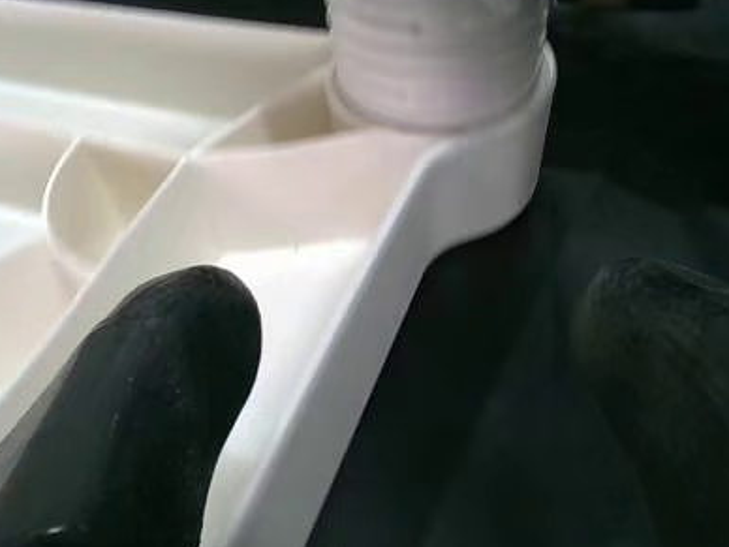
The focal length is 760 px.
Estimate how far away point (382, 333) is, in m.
0.143
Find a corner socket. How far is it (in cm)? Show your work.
Position in the image: (433, 68)
Endpoints: (331, 59), (543, 43)
Size in pixels = √((543 - 331)² + (59 - 43)²) = 213 px
True size ≈ 4.1 cm
Depth = focal length × true size / size in pixels = 760 × 4.1 / 213 = 14.6 cm
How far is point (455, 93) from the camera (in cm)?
14.1
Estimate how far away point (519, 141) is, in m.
0.156
